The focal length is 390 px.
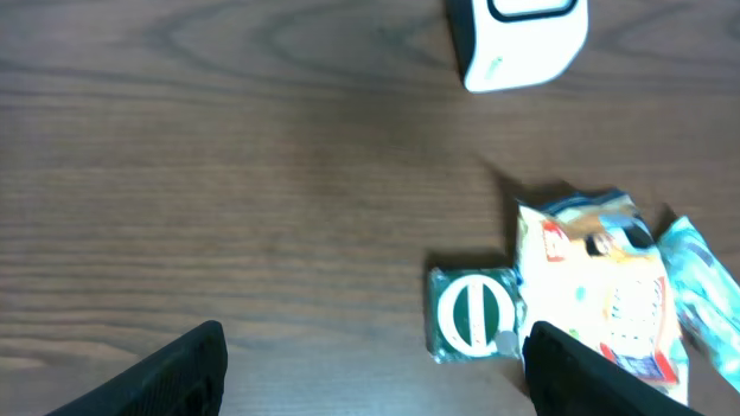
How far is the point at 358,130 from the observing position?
315 millimetres

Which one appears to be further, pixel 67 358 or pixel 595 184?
pixel 595 184

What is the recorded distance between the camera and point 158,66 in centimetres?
31.1

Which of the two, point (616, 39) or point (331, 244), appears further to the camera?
point (616, 39)

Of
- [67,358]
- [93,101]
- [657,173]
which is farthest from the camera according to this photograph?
[657,173]

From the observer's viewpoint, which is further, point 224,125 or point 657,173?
point 657,173

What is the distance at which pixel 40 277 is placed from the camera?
10.96 inches

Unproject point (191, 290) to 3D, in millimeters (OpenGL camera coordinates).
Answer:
(-132, -62, -285)

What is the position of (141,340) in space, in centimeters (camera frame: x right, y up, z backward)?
(-16.5, -9.6, -27.7)

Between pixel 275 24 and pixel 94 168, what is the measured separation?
0.185 metres

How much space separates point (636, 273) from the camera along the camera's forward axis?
9.82 inches

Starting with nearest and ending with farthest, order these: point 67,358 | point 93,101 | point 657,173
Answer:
point 67,358 < point 93,101 < point 657,173

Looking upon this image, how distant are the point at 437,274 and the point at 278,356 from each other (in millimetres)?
131

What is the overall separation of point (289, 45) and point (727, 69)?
402 mm

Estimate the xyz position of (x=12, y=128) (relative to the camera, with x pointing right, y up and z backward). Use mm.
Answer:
(-274, 61, -295)

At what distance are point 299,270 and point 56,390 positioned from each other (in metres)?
0.185

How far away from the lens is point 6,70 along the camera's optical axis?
0.990ft

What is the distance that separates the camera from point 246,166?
304mm

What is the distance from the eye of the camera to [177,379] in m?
0.076

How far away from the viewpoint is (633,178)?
328mm

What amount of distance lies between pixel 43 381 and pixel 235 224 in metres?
0.167

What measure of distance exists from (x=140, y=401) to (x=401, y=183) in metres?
0.259

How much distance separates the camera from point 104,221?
28.9 centimetres
